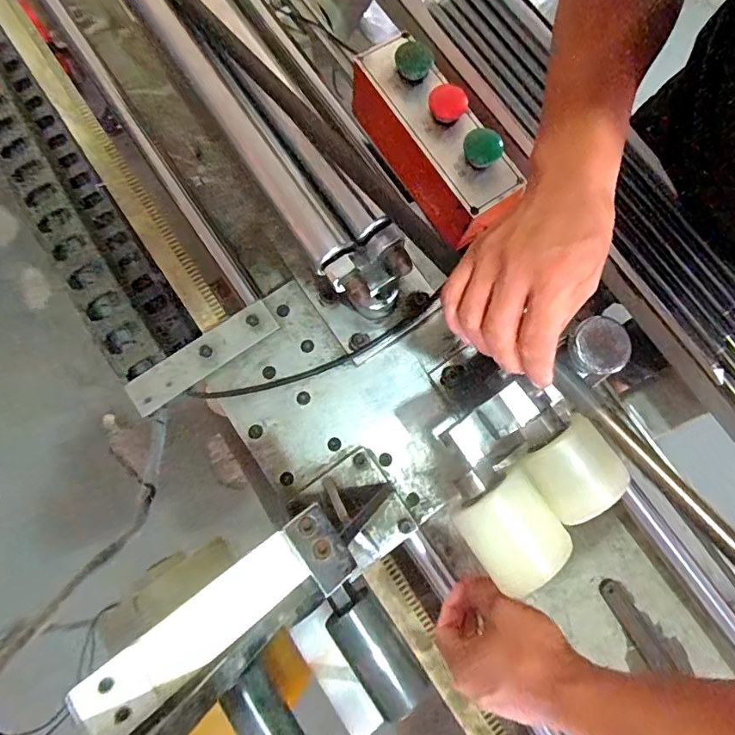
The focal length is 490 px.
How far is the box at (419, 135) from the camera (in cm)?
54.0
